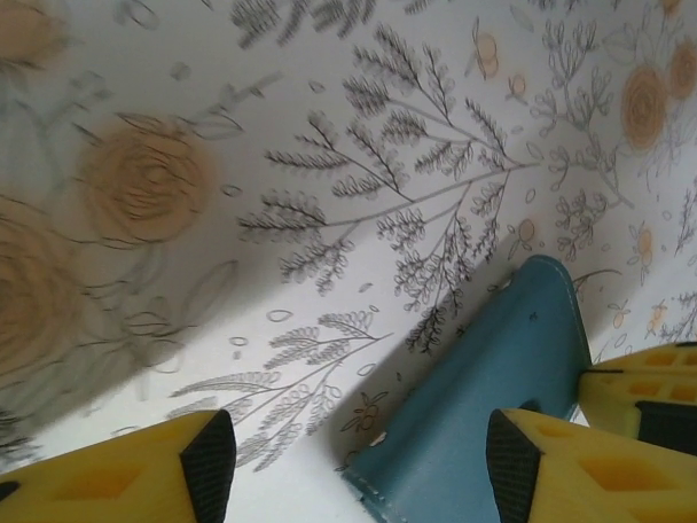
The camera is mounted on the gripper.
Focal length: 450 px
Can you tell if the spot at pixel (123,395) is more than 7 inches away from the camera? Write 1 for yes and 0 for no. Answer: 0
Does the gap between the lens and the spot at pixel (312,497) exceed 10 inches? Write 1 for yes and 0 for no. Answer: 0
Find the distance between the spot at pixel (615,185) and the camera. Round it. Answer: Its depth is about 8 inches.
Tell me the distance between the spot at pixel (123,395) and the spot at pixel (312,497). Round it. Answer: Estimated: 3 inches.
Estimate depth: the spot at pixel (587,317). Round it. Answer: The camera is 8 inches from the spot at pixel (587,317).
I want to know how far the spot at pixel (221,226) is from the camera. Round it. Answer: It's roughly 5 inches from the lens.
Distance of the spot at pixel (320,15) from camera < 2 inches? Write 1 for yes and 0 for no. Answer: 0
